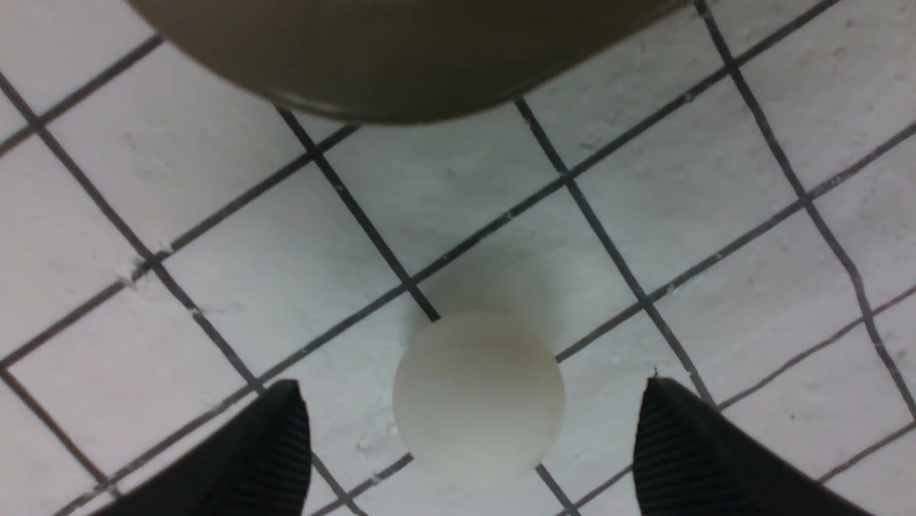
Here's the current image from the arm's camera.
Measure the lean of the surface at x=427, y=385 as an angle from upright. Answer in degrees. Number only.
50
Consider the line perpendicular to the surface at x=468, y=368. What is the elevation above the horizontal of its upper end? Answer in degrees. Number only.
62
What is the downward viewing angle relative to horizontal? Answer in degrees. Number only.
77
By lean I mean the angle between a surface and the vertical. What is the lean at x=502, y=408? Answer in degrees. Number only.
88
